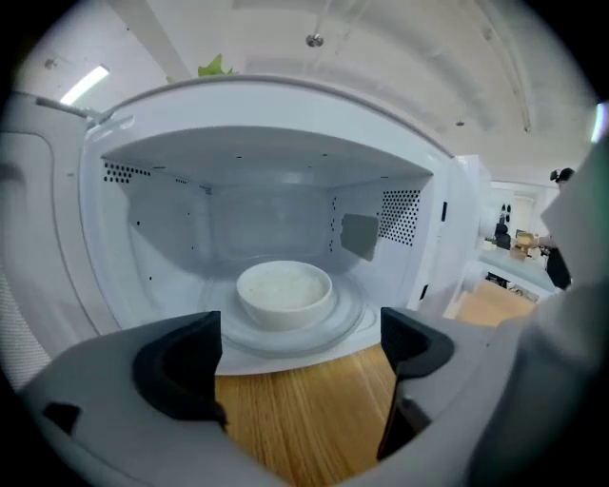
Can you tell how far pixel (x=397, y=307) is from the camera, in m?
0.165 meters
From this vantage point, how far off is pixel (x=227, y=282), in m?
0.239 meters
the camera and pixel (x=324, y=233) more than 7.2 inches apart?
yes
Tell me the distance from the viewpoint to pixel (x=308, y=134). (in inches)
3.0 inches
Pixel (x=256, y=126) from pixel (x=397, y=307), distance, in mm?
236 millimeters
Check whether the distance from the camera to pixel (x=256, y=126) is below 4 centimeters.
no
